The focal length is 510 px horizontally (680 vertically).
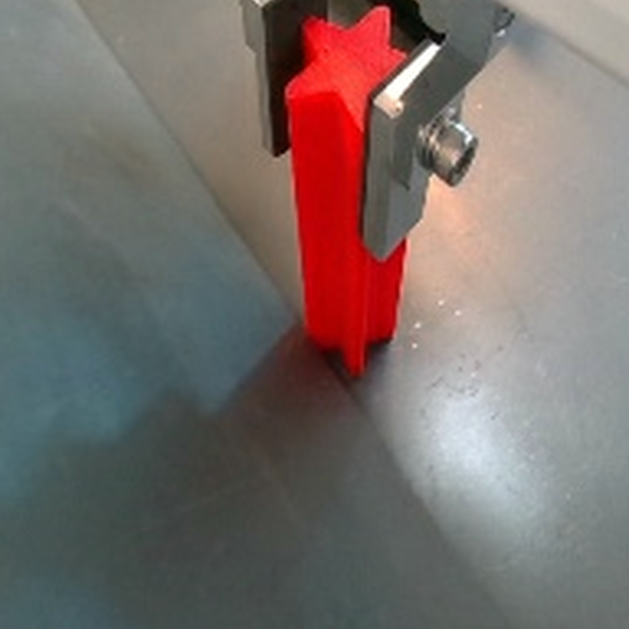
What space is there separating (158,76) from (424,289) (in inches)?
6.76

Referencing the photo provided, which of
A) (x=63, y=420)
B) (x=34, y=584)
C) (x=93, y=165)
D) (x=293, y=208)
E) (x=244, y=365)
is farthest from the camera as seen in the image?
(x=293, y=208)

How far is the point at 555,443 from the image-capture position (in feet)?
0.618

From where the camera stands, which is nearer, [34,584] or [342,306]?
[34,584]

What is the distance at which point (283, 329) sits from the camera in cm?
19.1

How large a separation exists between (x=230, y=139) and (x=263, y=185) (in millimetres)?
30

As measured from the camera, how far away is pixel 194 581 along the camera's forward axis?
0.358 feet

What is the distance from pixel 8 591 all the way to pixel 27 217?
0.292 feet

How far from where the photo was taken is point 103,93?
0.760 feet

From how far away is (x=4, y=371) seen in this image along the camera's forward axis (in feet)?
0.372

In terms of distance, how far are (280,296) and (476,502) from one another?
9.3 centimetres

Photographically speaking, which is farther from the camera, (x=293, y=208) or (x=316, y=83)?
(x=293, y=208)

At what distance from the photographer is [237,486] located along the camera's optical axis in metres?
0.131

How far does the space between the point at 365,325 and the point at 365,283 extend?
2.1 centimetres

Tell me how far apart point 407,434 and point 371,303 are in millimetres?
41

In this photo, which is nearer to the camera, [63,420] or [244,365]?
[63,420]

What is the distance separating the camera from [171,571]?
0.352 ft

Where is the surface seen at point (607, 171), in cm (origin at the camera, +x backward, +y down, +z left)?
(-23.5, -5.0, -13.7)

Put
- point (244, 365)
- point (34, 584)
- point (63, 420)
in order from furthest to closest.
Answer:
point (244, 365), point (63, 420), point (34, 584)

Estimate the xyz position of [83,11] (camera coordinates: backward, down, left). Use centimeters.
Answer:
(-30.2, -13.9, 14.1)

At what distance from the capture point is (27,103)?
0.620 feet

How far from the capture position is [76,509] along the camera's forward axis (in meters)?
0.104

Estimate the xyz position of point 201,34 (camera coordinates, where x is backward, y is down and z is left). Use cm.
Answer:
(-28.9, -12.2, 6.6)
